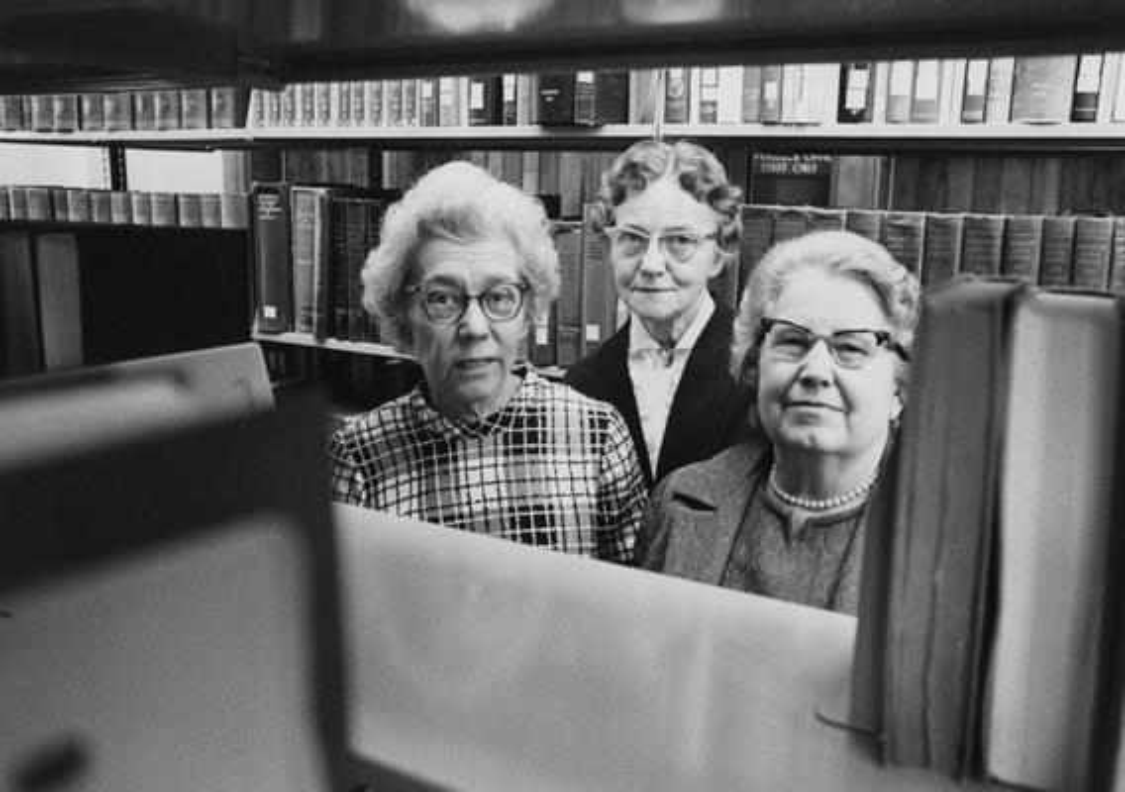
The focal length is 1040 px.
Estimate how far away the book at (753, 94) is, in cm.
216.4
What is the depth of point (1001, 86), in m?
2.00
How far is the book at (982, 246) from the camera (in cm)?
202.5
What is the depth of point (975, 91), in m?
2.02
